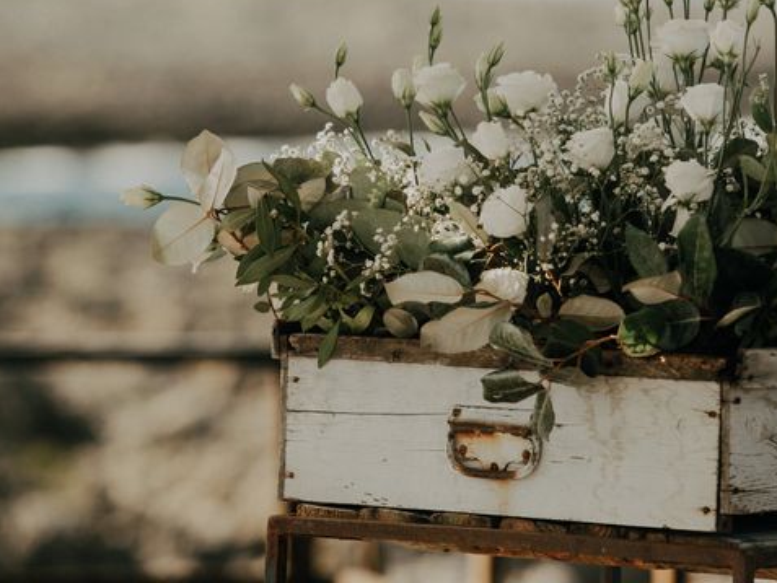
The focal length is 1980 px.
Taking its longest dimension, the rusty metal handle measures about 0.08 metres.
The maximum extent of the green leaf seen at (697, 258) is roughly 0.07 metres.
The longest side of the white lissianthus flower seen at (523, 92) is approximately 0.05 metres.
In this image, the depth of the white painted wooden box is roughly 1.52 metres.
